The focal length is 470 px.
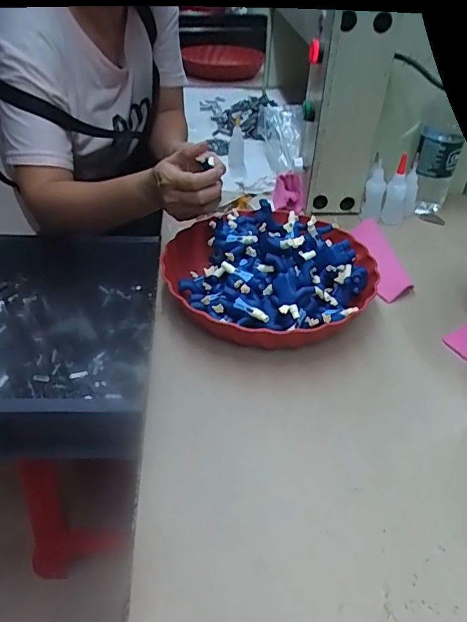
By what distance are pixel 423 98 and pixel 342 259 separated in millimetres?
356

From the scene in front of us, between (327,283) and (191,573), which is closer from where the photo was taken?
(191,573)

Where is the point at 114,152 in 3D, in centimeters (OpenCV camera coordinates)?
(-21.6, -28.8, 85.7)

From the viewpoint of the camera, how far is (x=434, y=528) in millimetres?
364

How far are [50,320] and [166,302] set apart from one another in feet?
1.336

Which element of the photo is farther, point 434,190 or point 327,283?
point 434,190

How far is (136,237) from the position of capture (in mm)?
890

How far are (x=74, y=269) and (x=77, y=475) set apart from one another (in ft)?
1.336

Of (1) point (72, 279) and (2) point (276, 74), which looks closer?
(1) point (72, 279)

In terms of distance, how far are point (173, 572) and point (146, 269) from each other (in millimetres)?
637

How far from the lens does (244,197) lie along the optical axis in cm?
75.3

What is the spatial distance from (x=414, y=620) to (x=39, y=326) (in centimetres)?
74.1

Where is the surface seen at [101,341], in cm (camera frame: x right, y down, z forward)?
(-21.8, 5.1, 78.2)

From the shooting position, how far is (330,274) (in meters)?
0.543

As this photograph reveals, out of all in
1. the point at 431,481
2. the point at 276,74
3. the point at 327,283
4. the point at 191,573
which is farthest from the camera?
the point at 276,74

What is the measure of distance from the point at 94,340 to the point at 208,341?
0.365 meters

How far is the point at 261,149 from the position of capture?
3.119 feet

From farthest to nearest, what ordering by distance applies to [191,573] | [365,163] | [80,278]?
[80,278]
[365,163]
[191,573]

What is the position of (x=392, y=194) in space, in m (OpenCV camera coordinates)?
(0.237, -0.174, 0.705)

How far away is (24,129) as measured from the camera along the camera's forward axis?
676 mm

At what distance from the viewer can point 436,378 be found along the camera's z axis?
48.8cm

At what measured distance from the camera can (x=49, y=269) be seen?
3.025 ft

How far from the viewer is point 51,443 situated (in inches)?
25.85
